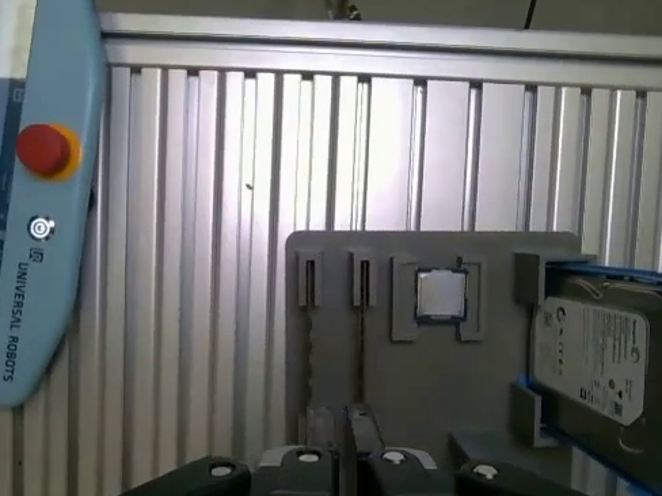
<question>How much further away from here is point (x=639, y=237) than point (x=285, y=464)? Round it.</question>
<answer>11 inches</answer>
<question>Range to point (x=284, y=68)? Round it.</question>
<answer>15 inches</answer>
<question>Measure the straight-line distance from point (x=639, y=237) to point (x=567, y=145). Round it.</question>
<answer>3 inches</answer>
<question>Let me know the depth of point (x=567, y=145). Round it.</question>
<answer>15 inches</answer>
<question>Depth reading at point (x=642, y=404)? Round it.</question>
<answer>10 inches</answer>
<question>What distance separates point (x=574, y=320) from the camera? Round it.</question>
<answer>13 inches</answer>
